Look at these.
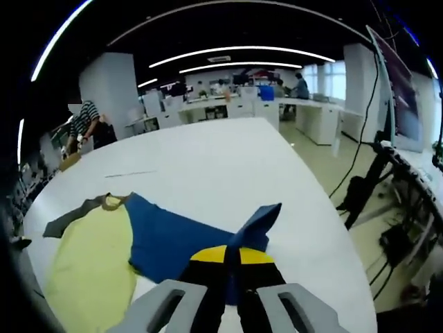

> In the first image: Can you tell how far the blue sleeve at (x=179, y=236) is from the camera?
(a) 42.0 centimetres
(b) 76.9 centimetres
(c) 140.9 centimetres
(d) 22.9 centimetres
d
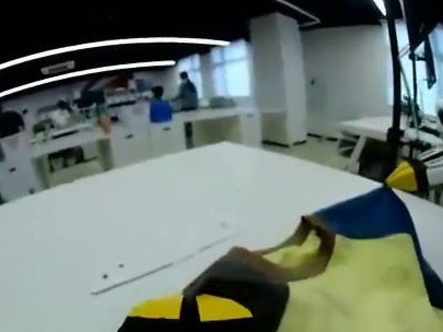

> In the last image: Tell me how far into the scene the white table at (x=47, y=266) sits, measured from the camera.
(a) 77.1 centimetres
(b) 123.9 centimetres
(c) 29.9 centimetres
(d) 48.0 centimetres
c
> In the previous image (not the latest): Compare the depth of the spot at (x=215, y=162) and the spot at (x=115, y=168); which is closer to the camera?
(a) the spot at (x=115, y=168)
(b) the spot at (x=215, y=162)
b
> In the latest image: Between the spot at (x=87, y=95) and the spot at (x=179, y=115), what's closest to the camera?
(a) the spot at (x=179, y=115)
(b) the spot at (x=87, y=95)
a
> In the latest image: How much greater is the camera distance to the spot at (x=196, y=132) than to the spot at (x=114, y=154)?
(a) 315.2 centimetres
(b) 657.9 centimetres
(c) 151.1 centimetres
c
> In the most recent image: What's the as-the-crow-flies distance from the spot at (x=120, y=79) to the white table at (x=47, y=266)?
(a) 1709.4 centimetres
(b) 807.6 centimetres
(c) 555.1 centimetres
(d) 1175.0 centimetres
c
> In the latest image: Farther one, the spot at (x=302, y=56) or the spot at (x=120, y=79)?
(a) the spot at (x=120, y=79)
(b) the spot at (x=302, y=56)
a
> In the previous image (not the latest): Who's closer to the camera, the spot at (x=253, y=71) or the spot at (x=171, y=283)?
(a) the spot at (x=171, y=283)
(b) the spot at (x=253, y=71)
a
